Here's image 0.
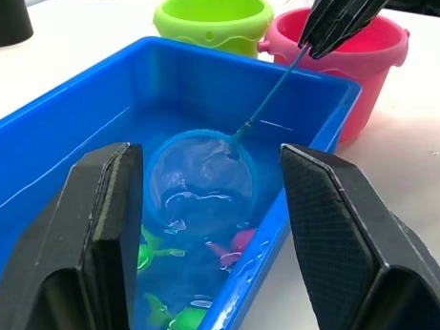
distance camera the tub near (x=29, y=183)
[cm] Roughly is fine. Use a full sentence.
The distance from the camera to the tub near (x=29, y=183) is 27 centimetres.
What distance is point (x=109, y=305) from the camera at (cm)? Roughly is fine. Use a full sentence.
From the viewpoint of this photo, point (x=109, y=305) is 6 centimetres away.
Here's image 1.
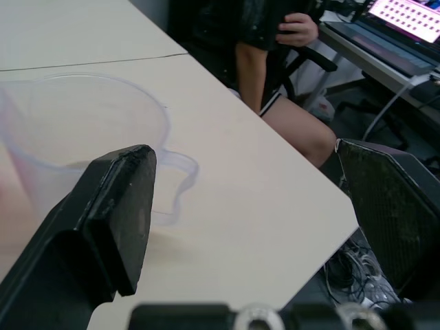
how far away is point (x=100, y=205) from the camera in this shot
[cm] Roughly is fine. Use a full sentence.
Looking through the camera, point (x=100, y=205) is about 6 centimetres away.
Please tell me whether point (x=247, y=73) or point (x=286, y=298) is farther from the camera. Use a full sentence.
Between point (x=286, y=298) and point (x=247, y=73), the one that lies farther from the camera is point (x=247, y=73).
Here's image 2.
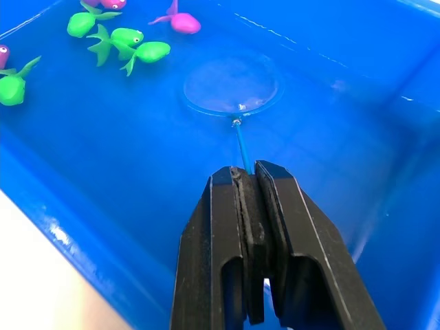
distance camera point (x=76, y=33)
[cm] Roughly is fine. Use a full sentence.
Measured from the camera, point (x=76, y=33) is 20 centimetres away.
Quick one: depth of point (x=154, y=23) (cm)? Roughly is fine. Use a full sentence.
The z-distance from the camera to point (x=154, y=23) is 21 centimetres.
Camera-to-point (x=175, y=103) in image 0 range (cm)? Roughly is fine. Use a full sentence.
Relative to the camera, point (x=175, y=103) in image 0 sits at a depth of 36 centimetres.
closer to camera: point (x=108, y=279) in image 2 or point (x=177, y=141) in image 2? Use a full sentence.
Point (x=108, y=279) in image 2 and point (x=177, y=141) in image 2 differ in depth, and the closer of them is point (x=108, y=279) in image 2.
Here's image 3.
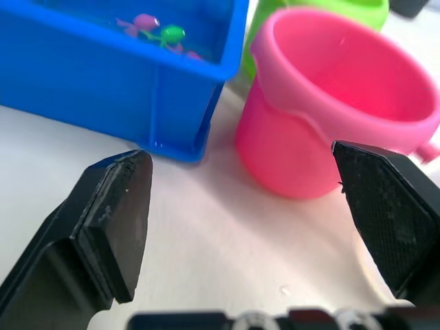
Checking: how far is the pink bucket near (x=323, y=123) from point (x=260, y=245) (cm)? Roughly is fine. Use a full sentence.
As the crow flies, the pink bucket near (x=323, y=123) to point (x=260, y=245) is 9 centimetres.
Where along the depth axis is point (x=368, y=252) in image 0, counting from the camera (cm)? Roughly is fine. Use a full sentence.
Point (x=368, y=252) in image 0 appears at a camera distance of 6 centimetres.
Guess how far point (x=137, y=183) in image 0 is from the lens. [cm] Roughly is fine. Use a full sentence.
Relative to the camera, point (x=137, y=183) in image 0 sits at a depth of 8 centimetres.
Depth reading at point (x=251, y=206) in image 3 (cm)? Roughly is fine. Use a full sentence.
The z-distance from the camera to point (x=251, y=206) in image 3 is 19 centimetres.
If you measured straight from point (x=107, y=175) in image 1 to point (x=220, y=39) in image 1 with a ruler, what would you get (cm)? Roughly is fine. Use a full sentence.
The estimated distance from point (x=220, y=39) in image 1 to point (x=107, y=175) in image 1 is 90 centimetres.
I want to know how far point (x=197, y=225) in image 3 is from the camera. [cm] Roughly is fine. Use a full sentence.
The picture puts point (x=197, y=225) in image 3 at a depth of 17 centimetres.
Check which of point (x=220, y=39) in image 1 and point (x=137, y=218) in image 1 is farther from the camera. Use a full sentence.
Of point (x=220, y=39) in image 1 and point (x=137, y=218) in image 1, the more remote from the camera is point (x=220, y=39) in image 1.
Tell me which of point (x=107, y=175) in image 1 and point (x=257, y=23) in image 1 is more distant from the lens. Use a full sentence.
Between point (x=107, y=175) in image 1 and point (x=257, y=23) in image 1, the greater distance from the camera belongs to point (x=257, y=23) in image 1.
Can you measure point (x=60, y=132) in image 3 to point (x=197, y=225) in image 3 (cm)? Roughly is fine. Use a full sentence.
Point (x=60, y=132) in image 3 and point (x=197, y=225) in image 3 are 12 centimetres apart.
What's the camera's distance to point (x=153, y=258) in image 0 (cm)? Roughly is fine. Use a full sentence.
The distance between the camera and point (x=153, y=258) in image 0 comes out to 22 centimetres.
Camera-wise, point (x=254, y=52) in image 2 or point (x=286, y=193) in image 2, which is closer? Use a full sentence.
Checking point (x=254, y=52) in image 2 against point (x=286, y=193) in image 2, the one with less depth is point (x=286, y=193) in image 2.
